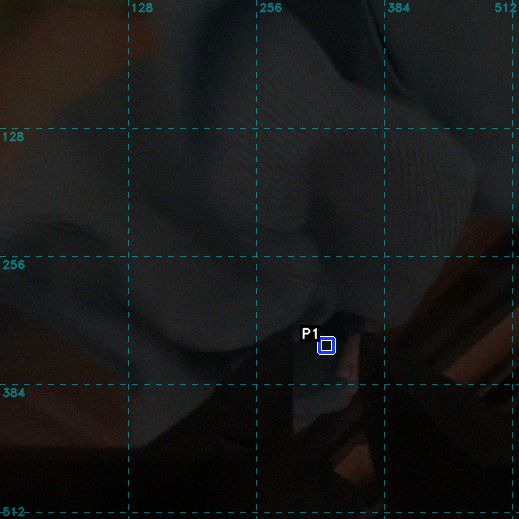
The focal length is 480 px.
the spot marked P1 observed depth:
17 cm
